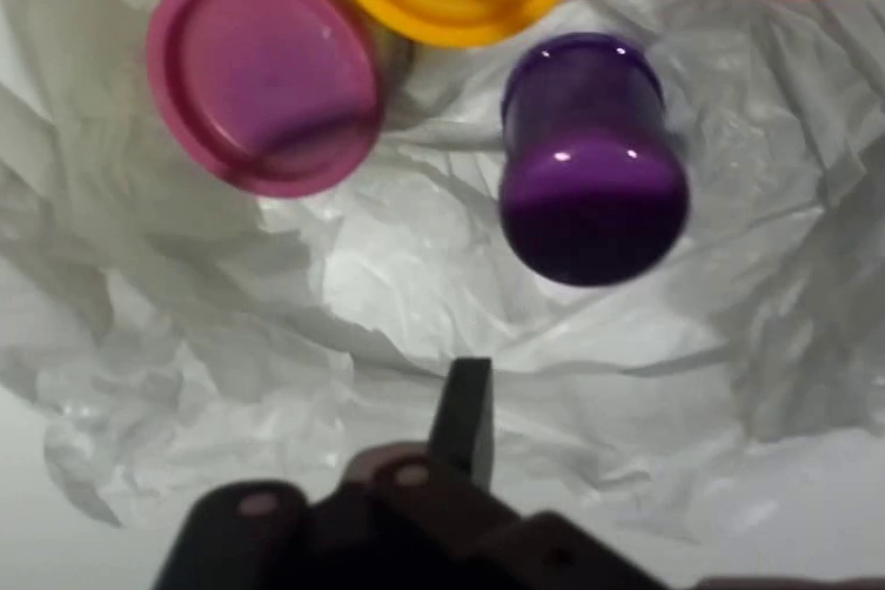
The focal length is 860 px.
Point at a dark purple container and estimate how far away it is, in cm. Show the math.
Position in the image: (594, 196)
Opposite edges: (509, 159), (679, 159)
Size in the image = 679 − 509 = 170 px
Actual size ≈ 3.7 cm
Distance from the camera = focal length × actual size / size in the image = 860 × 3.7 / 170 = 18.7 cm
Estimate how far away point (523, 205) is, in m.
0.188
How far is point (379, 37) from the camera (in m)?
0.182
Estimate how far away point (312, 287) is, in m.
0.267
